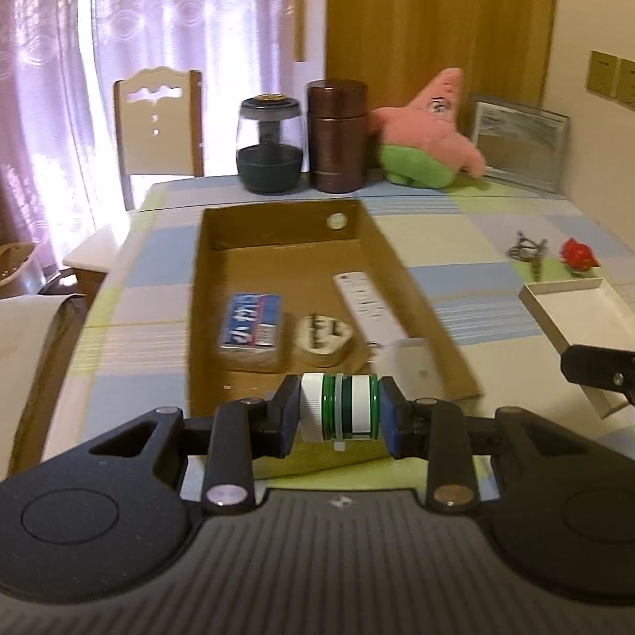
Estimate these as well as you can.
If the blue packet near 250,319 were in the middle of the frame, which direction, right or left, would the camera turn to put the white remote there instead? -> right
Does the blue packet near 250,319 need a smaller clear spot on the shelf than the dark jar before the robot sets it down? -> yes
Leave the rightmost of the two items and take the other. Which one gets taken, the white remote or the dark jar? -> the dark jar
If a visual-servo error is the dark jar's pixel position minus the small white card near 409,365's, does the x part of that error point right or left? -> left
